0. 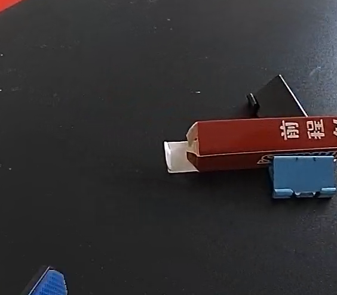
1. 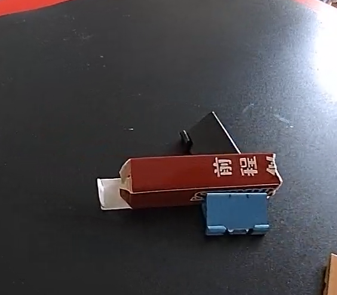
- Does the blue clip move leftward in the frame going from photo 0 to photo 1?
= yes
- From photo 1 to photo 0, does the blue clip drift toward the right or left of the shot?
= right
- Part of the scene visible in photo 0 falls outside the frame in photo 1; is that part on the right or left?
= left
